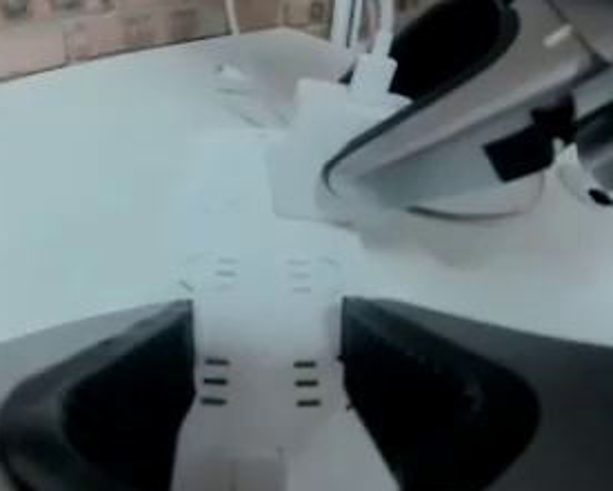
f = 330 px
**So is pixel column 72, row 147 further from the camera than 15 cm, would you say? True or false?**
True.

**Does pixel column 192, row 72 fall at a range of less than 80 cm from the camera? True or false?**
True.

**Depth reading at pixel column 169, row 372 in cm?**
8.9

**Give the depth of pixel column 498, row 56 relative to the camera. Use cm.**
8.4

**Pixel column 489, row 61 and pixel column 485, row 194: which is further from the camera?**
pixel column 485, row 194

**Compute the norm of the vector from pixel column 58, row 143 to pixel column 498, row 56. Use cm.**
28.5

